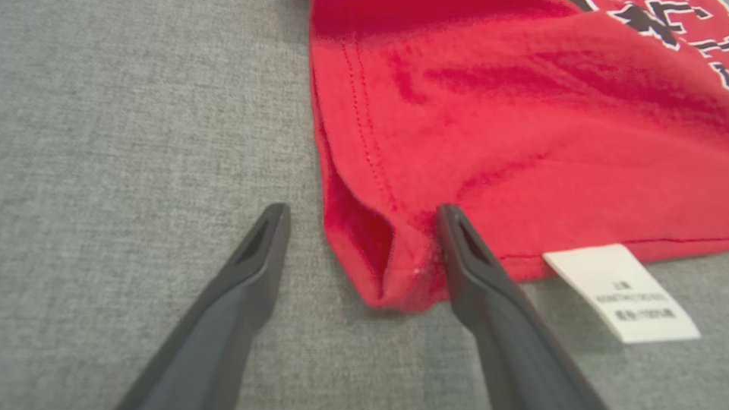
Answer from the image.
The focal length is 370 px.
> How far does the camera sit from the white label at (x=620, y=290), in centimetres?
Roughly 9.7 centimetres from the viewpoint.
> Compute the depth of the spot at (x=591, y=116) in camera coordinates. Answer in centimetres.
Depth: 14.6 centimetres.
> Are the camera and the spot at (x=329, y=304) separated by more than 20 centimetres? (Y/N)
N
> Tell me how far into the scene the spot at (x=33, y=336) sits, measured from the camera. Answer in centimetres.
About 7.2 centimetres.
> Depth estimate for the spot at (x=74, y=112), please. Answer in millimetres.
The camera is 98 millimetres from the spot at (x=74, y=112).
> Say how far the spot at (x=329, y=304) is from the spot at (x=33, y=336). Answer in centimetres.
Estimated: 6.3 centimetres.
